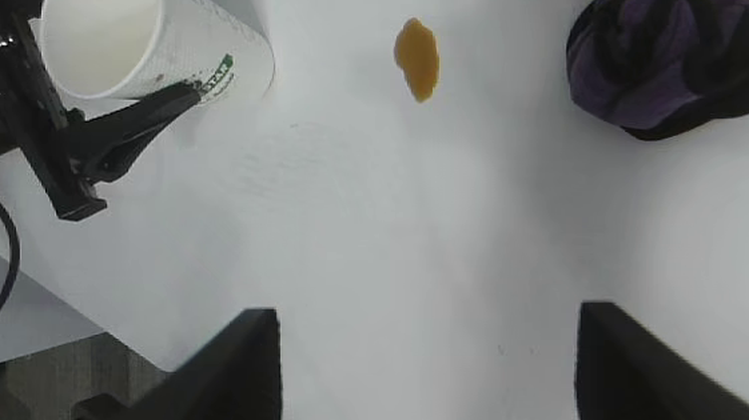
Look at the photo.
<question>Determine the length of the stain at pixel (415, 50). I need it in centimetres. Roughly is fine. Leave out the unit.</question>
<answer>4</answer>
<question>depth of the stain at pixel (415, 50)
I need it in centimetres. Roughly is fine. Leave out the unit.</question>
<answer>38</answer>
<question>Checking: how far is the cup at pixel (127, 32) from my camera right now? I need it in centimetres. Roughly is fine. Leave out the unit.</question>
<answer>36</answer>
